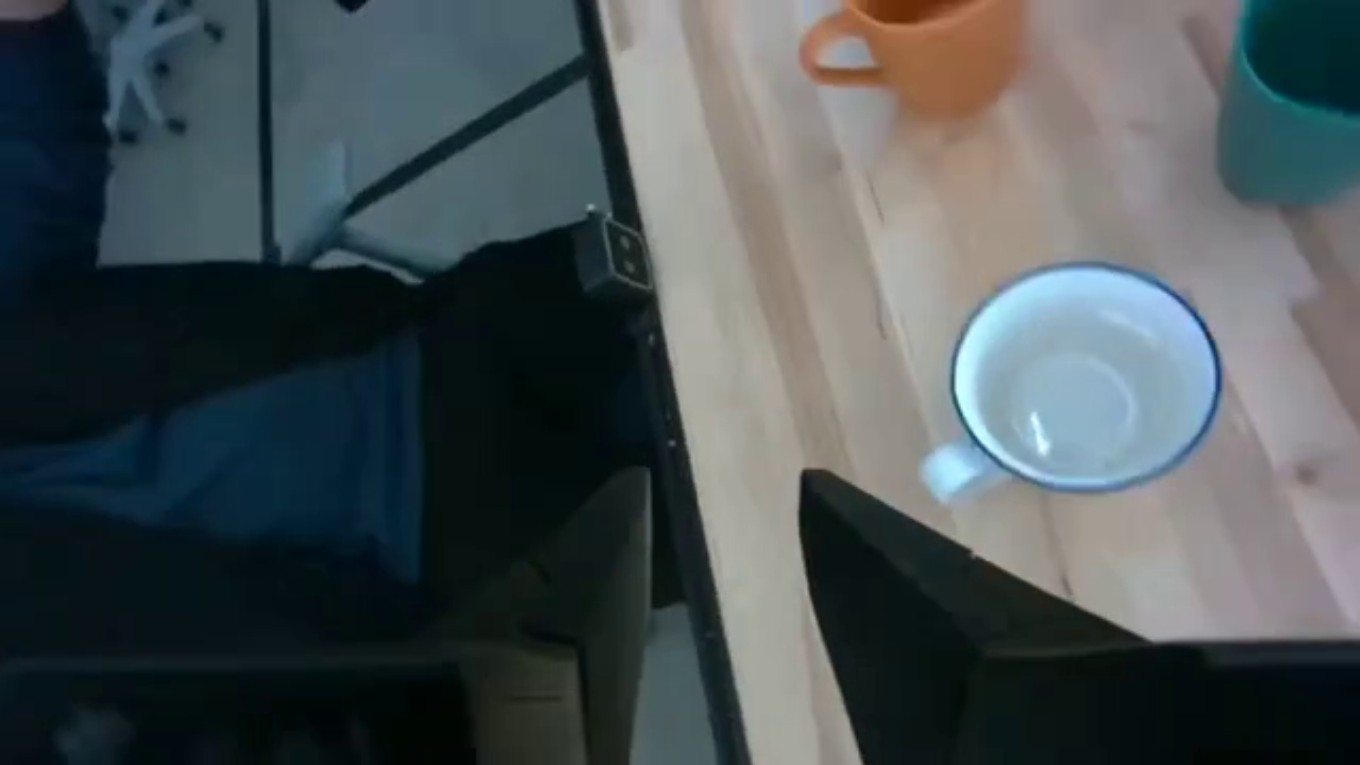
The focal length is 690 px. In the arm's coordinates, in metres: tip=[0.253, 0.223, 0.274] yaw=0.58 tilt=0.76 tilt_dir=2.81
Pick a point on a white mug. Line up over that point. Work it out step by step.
White mug: at (1089, 368)
Going straight down, the gripper lands at: (978, 523)
Gap right in the picture ≈ 0.055 m
Gap up in the picture ≈ 0.055 m
Picture right, in the arm's axes = (cos(yaw), sin(yaw)) = (cos(0.58), sin(0.58)) = (0.836, 0.548)
Picture up, in the arm's axes = (-sin(yaw), cos(yaw)) = (-0.548, 0.836)
Move = gap right · picture right + gap up · picture up = 0.055 · (0.836, 0.548) + 0.055 · (-0.548, 0.836) = (0.016, 0.076) m
Target = tip + move = (0.253, 0.223) + (0.016, 0.076) = (0.269, 0.299) m
Distance to move = √(0.016² + 0.076²) = 0.078 m
Lined up to begin with (within 0.02 m)? 0.078 ≥ 0.02, so no
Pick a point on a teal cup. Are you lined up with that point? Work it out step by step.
Teal cup: at (1271, 137)
Going straight down, the gripper lands at: (978, 523)
Gap right in the picture ≈ 0.125 m
Gap up in the picture ≈ 0.141 m
Picture right, in the arm's axes = (cos(yaw), sin(yaw)) = (cos(0.58), sin(0.58)) = (0.836, 0.548)
Picture up, in the arm's axes = (-sin(yaw), cos(yaw)) = (-0.548, 0.836)
Move = gap right · picture right + gap up · picture up = 0.125 · (0.836, 0.548) + 0.141 · (-0.548, 0.836) = (0.027, 0.186) m
Target = tip + move = (0.253, 0.223) + (0.027, 0.186) = (0.280, 0.409) m
Distance to move = √(0.027² + 0.186²) = 0.188 m
Lined up (within 0.02 m)? 0.188 ≥ 0.02, so no
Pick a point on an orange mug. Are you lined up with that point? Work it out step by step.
Orange mug: at (946, 43)
Going straight down, the gripper lands at: (978, 523)
Gap right in the picture ≈ 0.016 m, after correcting for the viewing angle (in raw pixels, the point is left of the landing spot)
Gap up in the picture ≈ 0.218 m
Picture right, in the arm's axes = (cos(yaw), sin(yaw)) = (cos(0.58), sin(0.58)) = (0.836, 0.548)
Picture up, in the arm's axes = (-sin(yaw), cos(yaw)) = (-0.548, 0.836)
Move = gap right · picture right + gap up · picture up = 0.016 · (0.836, 0.548) + 0.218 · (-0.548, 0.836) = (-0.106, 0.191) m
Target = tip + move = (0.253, 0.223) + (-0.106, 0.191) = (0.147, 0.414) m
Distance to move = √((-0.106)² + 0.191²) = 0.218 m
Lined up (within 0.02 m)? 0.218 ≥ 0.02, so no
